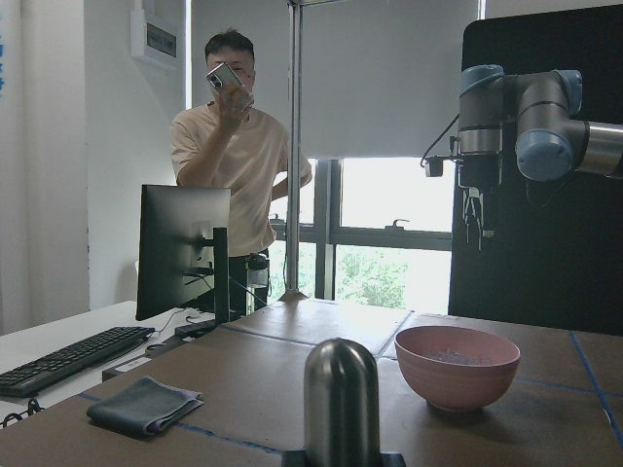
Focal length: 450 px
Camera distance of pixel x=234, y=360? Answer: About 77.8 centimeters.
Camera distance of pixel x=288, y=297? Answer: About 119.7 centimeters.
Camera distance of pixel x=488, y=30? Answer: About 163.1 centimeters.
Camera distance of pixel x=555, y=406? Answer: About 64.5 centimeters.
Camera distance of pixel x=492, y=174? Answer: About 78.0 centimeters.
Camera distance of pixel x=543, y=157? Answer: About 67.4 centimeters.
